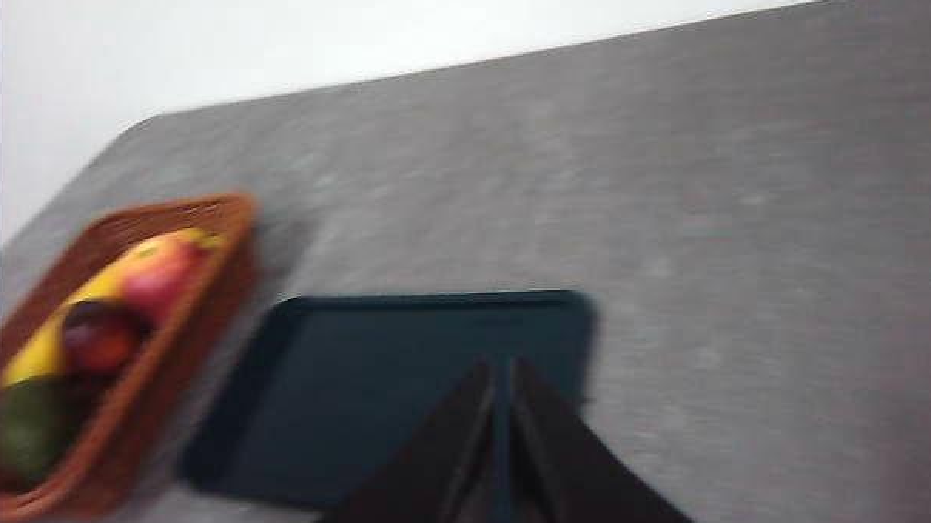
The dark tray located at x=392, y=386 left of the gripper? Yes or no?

Yes

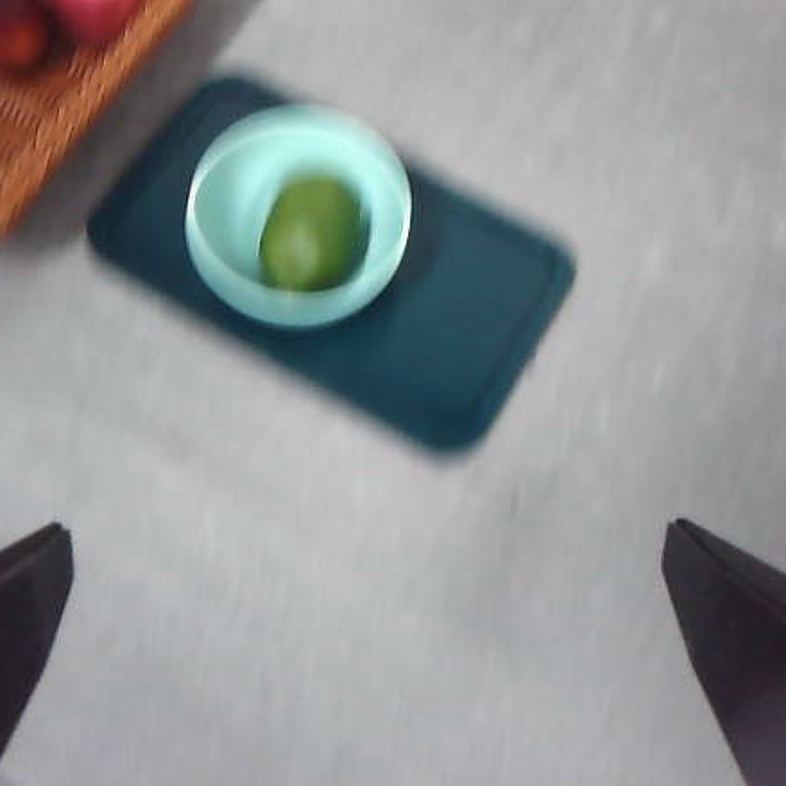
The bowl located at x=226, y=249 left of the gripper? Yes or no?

Yes

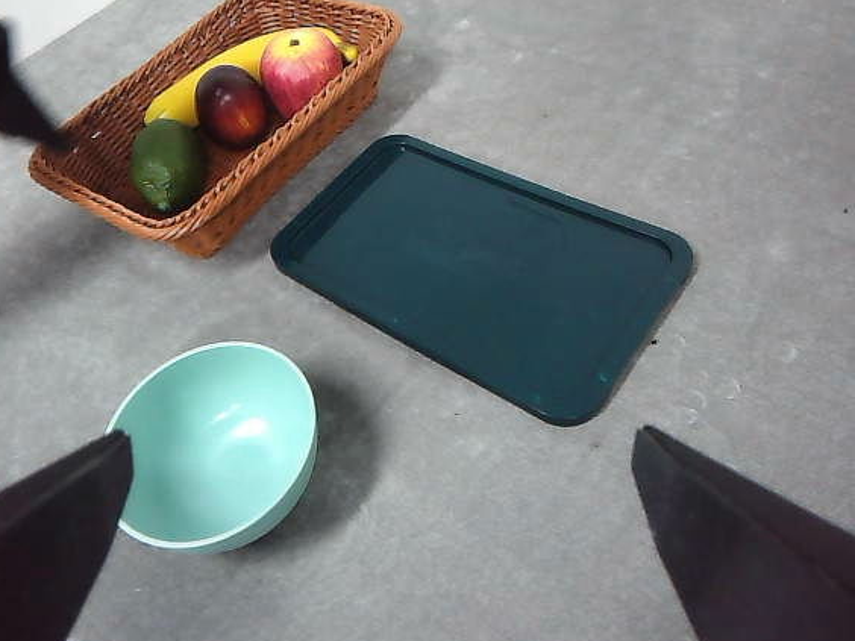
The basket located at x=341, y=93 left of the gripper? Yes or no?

Yes

